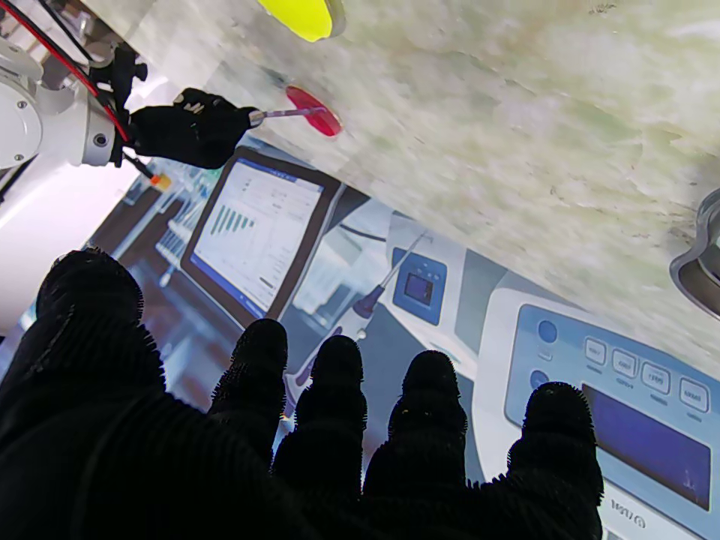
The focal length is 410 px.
From the viewpoint of this photo, the dish at <314, 110> is 46.4 cm away.
The dish at <314, 110> and the point at <97, 239> are 101.9 cm apart.
Given the point at <428, 88> and the point at <640, 310>, the farther one from the lens is the point at <640, 310>.
